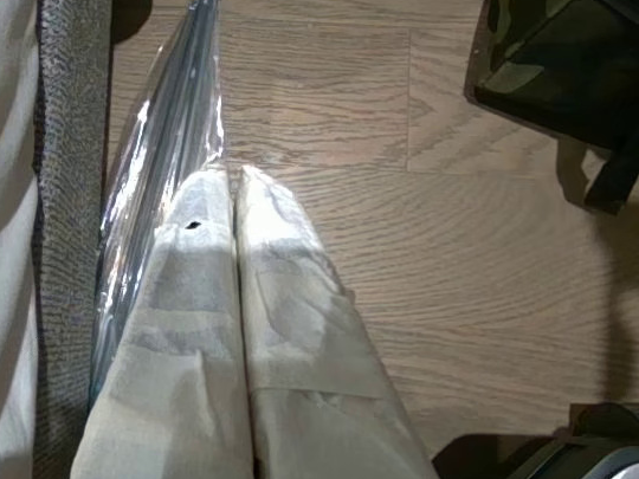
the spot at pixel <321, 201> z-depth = 673 millimetres
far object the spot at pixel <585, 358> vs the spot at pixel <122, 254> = The spot at pixel <585, 358>
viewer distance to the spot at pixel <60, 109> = 334 millimetres
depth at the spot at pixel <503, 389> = 685 millimetres
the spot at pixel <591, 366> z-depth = 703 millimetres
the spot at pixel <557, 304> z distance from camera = 703 millimetres
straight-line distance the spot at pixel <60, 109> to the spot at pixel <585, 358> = 522 millimetres
